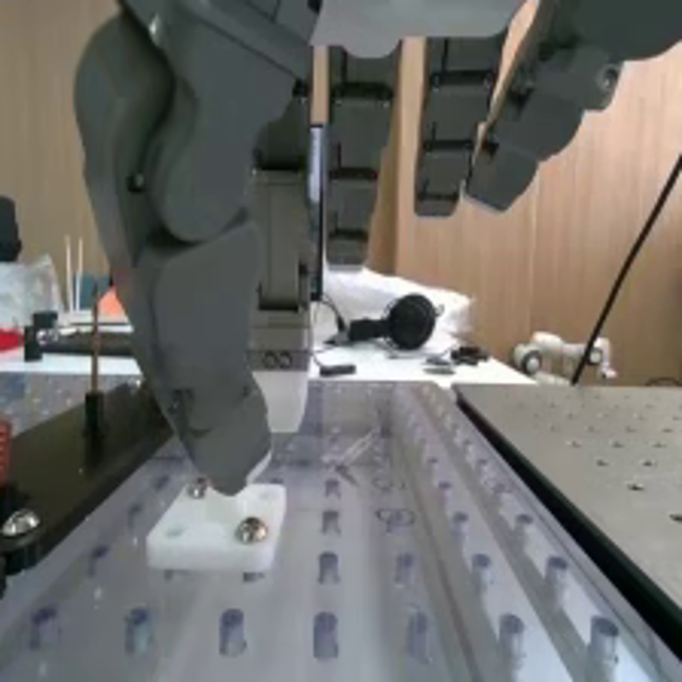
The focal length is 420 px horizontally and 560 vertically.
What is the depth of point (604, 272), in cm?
269.7
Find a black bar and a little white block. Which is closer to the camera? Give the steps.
Black bar: pixel (114, 473), depth ~ 17.4 cm
Little white block: pixel (181, 537), depth ~ 13.0 cm
Depths: 13.0 < 17.4
Closer: little white block
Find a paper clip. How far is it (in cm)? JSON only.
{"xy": [394, 519], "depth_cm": 16.1}
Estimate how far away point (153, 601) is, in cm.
11.6
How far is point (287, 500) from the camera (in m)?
0.170
